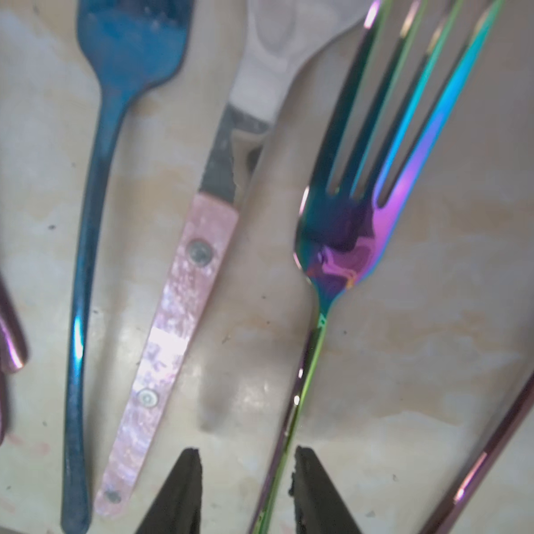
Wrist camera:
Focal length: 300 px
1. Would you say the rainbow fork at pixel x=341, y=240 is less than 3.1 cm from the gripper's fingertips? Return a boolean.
false
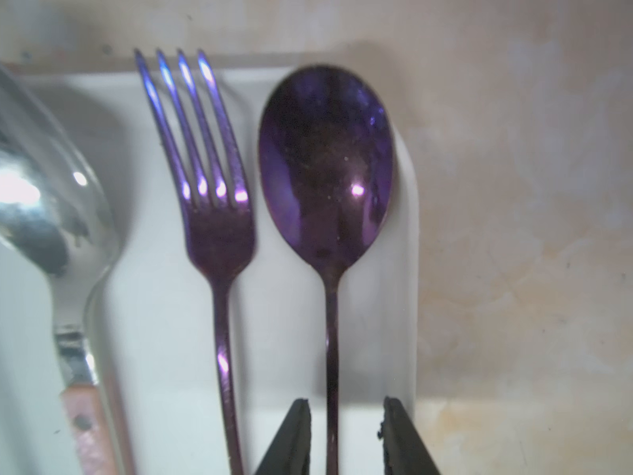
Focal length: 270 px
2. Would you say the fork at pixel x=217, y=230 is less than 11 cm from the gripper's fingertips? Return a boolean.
true
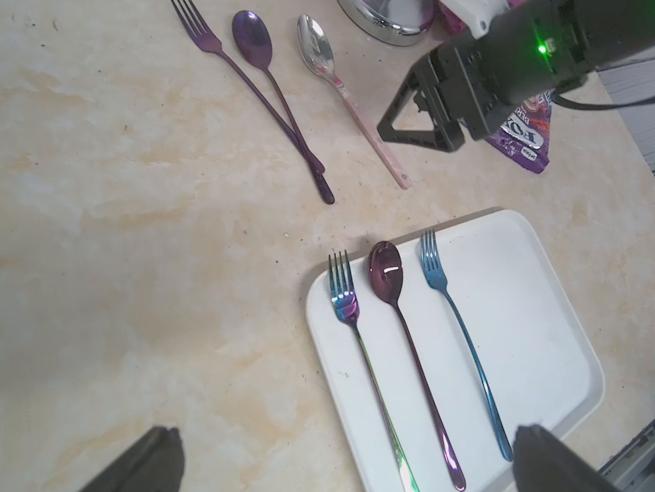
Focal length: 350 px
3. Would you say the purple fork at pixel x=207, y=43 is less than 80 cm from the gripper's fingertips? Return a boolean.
true
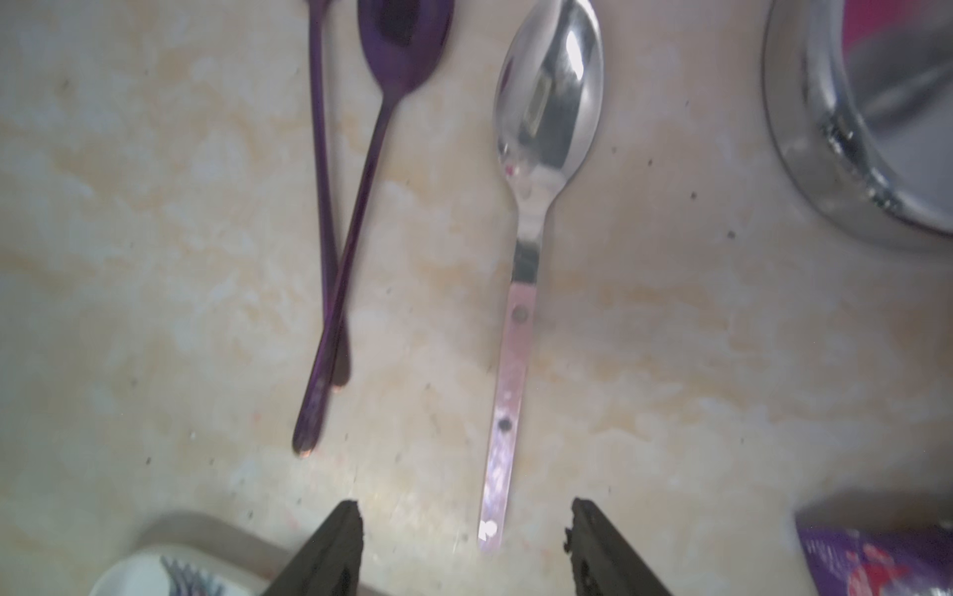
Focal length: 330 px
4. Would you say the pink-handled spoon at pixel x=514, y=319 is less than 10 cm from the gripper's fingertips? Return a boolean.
true
